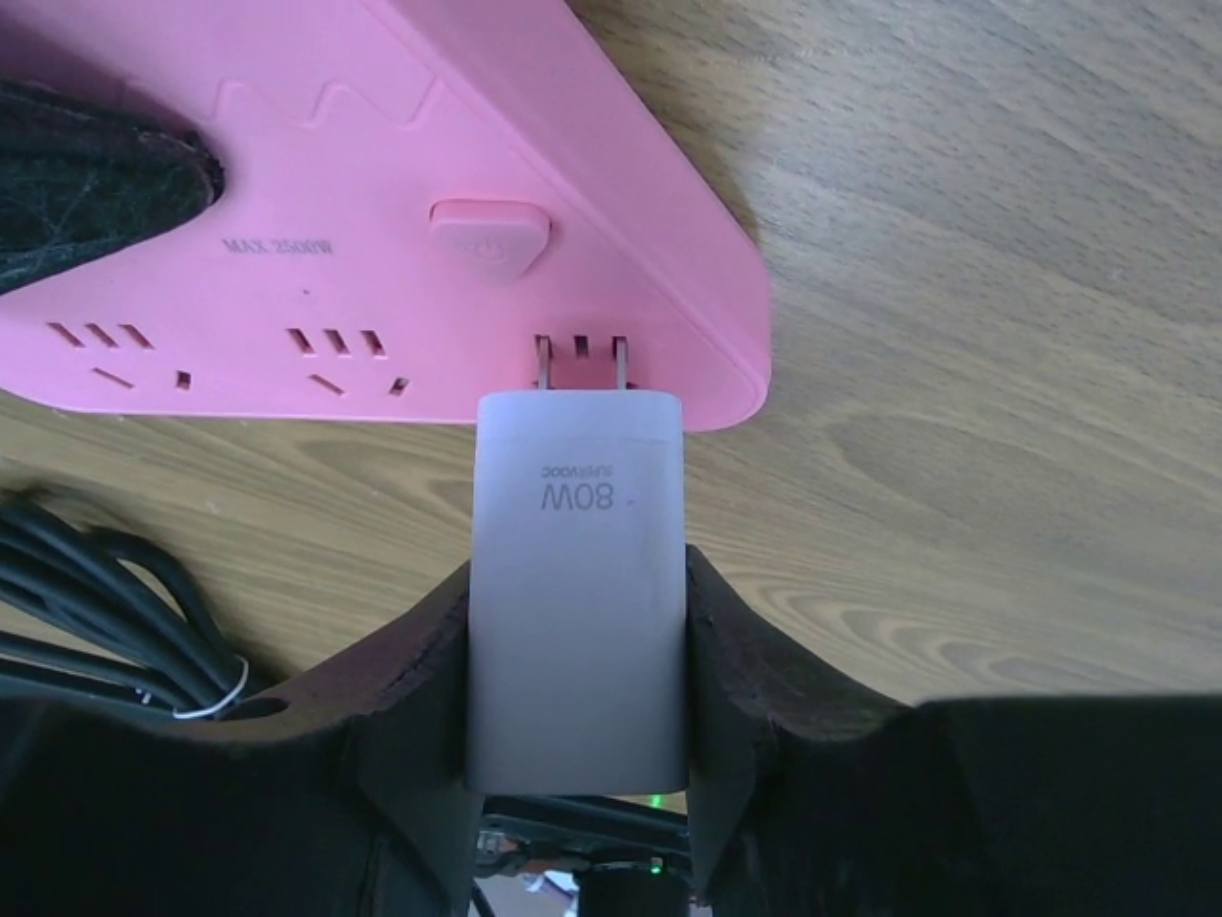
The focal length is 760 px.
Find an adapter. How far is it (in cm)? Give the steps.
Location: (579, 574)
Opposite edges: (576, 390), (576, 793)
Size in the image = 793 - 390 = 403 px
Actual size: about 5.5 cm
Depth = focal length * actual size / size in the image = 760 * 5.5 / 403 = 10.4 cm
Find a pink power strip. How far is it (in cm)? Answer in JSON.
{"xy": [455, 190], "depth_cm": 9.5}
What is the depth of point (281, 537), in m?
0.231
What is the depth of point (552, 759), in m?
0.100
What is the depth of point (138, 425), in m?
0.198
